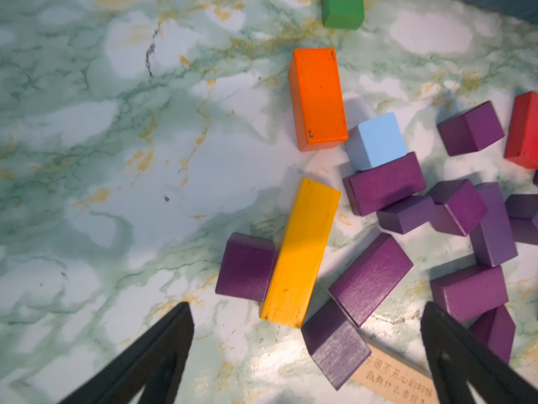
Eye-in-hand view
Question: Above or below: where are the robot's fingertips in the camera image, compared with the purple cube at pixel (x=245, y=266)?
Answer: below

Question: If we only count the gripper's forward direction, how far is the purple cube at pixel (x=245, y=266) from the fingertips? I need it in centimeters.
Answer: 4.0 cm

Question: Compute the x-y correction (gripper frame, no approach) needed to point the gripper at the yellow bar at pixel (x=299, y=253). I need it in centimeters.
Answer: left 0.2 cm, then down 2.4 cm

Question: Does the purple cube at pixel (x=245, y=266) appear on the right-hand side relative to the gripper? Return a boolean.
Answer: false

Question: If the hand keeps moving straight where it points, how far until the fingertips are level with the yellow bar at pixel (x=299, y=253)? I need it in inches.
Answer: 2.3 in

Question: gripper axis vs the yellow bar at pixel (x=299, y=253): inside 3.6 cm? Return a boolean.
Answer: true

